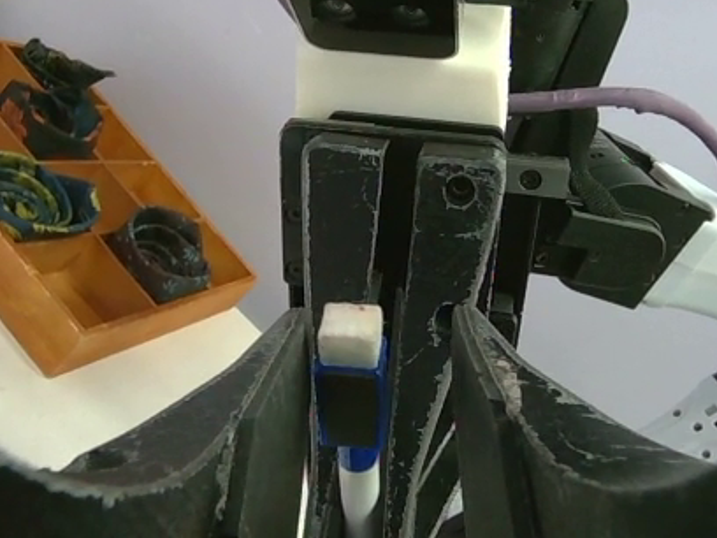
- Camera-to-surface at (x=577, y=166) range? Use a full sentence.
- The range from the camera to the surface at (x=577, y=166) is 0.260 meters.
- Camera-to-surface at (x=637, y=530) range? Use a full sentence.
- The range from the camera to the surface at (x=637, y=530) is 0.045 meters.
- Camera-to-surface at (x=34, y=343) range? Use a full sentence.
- The range from the camera to the surface at (x=34, y=343) is 0.508 meters.
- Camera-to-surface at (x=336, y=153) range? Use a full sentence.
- The range from the camera to the surface at (x=336, y=153) is 0.170 meters.
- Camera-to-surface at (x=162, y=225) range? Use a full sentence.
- The range from the camera to the surface at (x=162, y=225) is 0.624 meters.
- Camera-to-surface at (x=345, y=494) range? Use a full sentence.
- The range from the camera to the surface at (x=345, y=494) is 0.164 meters.
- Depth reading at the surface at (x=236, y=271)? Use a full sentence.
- In camera coordinates, the surface at (x=236, y=271) has a depth of 0.726 meters.
